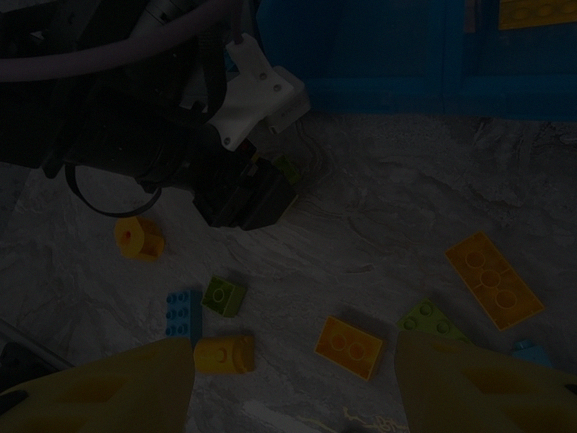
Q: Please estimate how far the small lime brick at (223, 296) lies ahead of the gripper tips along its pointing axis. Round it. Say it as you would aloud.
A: Twenty centimetres.
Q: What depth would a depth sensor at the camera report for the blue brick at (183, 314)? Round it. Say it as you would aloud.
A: Thirty-five centimetres.
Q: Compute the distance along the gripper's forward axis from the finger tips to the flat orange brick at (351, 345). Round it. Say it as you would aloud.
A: Thirteen centimetres.
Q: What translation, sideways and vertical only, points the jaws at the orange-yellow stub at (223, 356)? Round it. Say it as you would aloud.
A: Six centimetres left; seventeen centimetres down.
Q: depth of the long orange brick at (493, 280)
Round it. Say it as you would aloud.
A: Twenty-four centimetres.
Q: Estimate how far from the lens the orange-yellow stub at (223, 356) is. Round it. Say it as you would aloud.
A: Thirty-one centimetres.
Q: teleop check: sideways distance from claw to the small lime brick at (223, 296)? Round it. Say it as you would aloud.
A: Six centimetres left.
